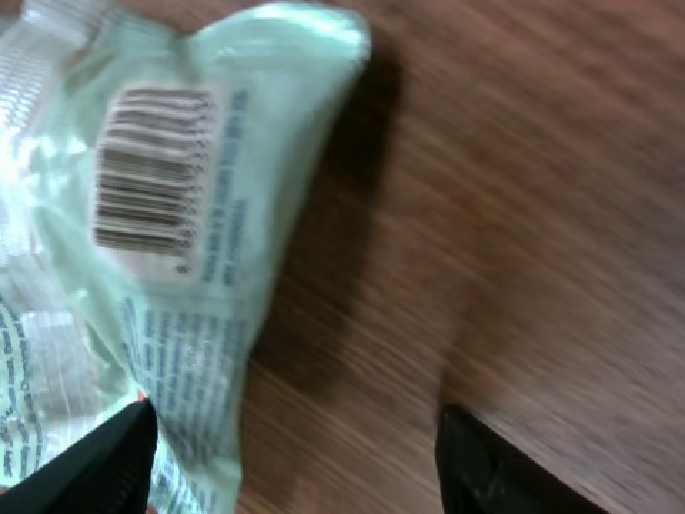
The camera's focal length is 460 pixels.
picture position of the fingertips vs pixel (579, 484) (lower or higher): higher
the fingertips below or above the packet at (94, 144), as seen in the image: below
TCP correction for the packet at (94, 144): left by 2.9cm and up by 5.8cm
